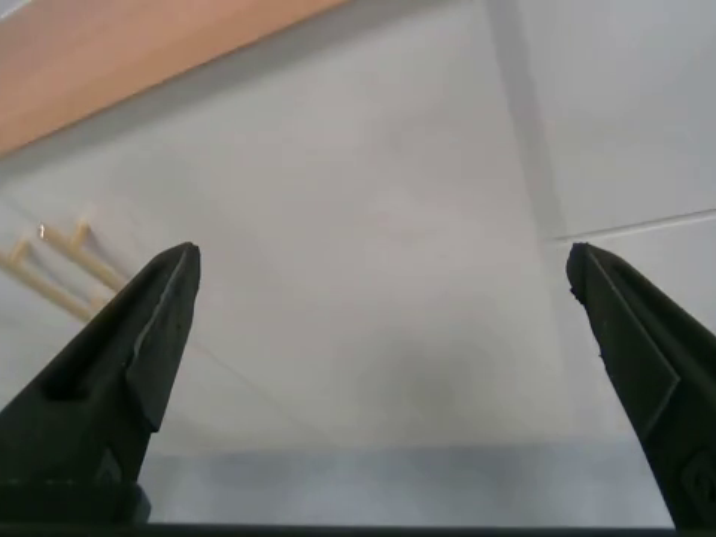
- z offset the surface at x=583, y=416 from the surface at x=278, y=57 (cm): 31.7
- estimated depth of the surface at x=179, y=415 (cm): 72.1
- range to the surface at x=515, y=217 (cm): 33.3
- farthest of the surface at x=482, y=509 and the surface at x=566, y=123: surface at x=482, y=509
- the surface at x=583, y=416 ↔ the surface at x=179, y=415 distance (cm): 55.3
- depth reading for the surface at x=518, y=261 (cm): 36.7
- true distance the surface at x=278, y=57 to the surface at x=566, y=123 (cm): 16.3
